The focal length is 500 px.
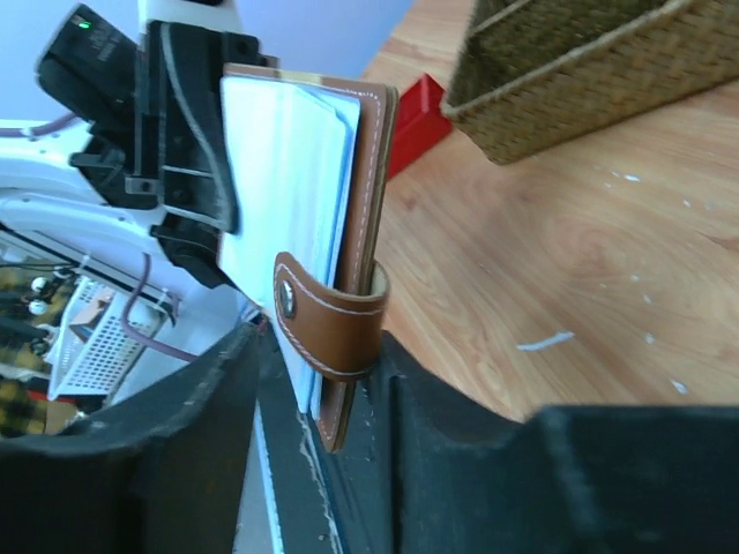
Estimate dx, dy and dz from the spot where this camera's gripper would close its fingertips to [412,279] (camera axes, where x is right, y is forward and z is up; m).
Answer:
(0.051, 0.251, 0.015)

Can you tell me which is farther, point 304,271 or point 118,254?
point 118,254

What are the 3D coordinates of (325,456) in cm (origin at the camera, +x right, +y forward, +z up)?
(-3.4, 37.3, -13.6)

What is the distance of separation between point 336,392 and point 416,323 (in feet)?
0.79

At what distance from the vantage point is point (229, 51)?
264 mm

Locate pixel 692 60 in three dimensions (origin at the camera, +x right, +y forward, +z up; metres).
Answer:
(0.166, 0.265, 0.112)

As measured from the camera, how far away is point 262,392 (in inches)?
19.16

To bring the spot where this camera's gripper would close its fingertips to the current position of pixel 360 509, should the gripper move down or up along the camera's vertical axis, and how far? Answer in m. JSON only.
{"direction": "down", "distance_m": 0.136}

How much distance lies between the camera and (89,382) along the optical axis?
90.9cm

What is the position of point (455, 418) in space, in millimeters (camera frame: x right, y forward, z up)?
(13, 78, -22)

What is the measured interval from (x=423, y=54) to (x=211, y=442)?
0.59 meters

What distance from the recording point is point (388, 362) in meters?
0.11

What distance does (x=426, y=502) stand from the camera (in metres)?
0.06

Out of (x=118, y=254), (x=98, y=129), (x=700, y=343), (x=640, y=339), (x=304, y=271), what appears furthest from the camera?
(x=118, y=254)

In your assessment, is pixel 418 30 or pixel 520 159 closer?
pixel 520 159

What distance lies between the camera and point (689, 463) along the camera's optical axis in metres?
0.03

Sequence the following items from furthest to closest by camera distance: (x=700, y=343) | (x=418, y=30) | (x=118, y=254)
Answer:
(x=118, y=254), (x=418, y=30), (x=700, y=343)

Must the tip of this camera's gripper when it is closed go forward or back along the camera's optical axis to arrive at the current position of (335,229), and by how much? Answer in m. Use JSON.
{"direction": "back", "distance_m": 0.021}

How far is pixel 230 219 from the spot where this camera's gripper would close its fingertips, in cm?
9.9

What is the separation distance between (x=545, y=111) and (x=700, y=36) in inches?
3.40

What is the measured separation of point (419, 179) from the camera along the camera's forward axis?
0.46 m

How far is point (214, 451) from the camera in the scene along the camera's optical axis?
9.1 centimetres

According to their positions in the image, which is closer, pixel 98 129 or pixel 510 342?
pixel 510 342

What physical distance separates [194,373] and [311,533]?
0.29m

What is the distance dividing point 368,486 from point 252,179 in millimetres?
224

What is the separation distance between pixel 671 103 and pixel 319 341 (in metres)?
0.28

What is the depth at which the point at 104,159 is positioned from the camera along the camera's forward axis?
15.83 inches
